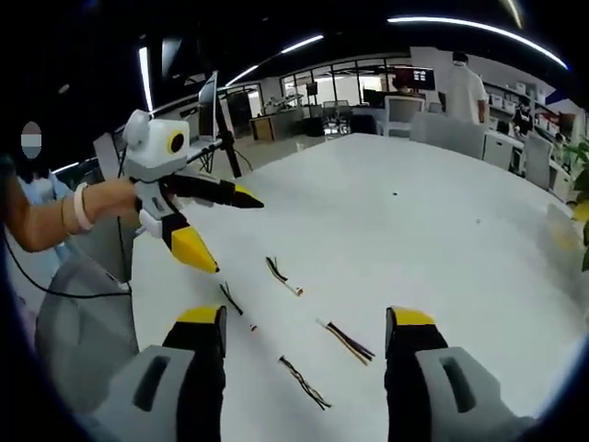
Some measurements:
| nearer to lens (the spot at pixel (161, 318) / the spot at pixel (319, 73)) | The spot at pixel (161, 318). |
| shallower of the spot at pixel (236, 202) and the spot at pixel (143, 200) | The spot at pixel (143, 200). |
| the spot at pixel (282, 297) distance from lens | 25.0 centimeters. |
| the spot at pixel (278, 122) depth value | 465.5 centimeters. |
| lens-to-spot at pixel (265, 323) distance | 22.0 centimeters. |
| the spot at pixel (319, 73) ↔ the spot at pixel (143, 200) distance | 679.7 centimeters. |
